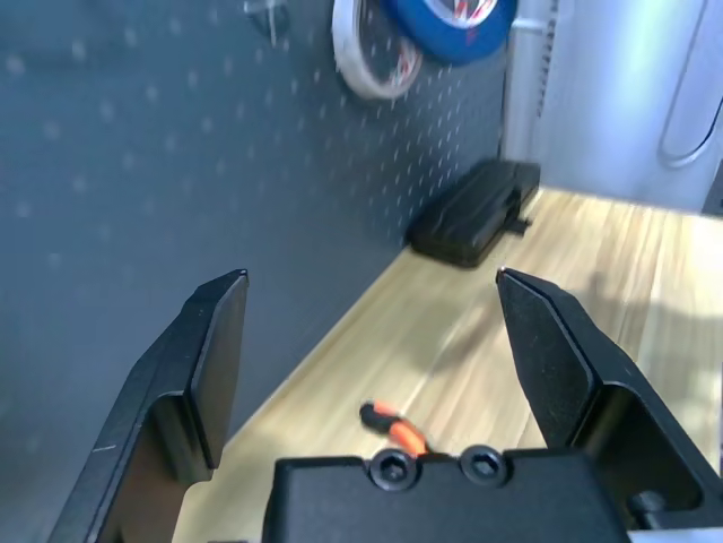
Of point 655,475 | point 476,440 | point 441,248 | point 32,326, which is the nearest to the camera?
point 655,475

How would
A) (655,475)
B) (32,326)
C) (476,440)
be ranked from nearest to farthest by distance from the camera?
(655,475) → (32,326) → (476,440)

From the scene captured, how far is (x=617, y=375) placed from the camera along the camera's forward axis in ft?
0.26

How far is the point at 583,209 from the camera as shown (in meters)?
0.54

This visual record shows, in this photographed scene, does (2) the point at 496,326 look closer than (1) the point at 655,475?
No

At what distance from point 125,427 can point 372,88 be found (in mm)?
321

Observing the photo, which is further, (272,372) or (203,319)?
(272,372)

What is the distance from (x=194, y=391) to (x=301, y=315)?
28.1cm

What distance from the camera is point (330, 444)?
31.7 cm

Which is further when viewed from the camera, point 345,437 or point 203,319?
point 345,437

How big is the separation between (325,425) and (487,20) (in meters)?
0.34

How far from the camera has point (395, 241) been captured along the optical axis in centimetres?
47.2

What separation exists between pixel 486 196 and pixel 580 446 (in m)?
0.46

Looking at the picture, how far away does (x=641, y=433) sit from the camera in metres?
0.08

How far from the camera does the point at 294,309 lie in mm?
350

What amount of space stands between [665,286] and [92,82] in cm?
47.3

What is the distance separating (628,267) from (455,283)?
0.574 ft

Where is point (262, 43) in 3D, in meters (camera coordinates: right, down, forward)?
(-0.059, -0.138, 0.264)

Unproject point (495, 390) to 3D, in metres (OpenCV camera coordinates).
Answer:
(0.102, 0.089, 0.341)

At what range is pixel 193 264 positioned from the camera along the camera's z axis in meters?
0.26

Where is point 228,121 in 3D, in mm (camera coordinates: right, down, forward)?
(-77, -89, 258)

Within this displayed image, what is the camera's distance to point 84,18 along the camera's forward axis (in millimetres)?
185

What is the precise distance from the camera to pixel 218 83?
24.6 centimetres
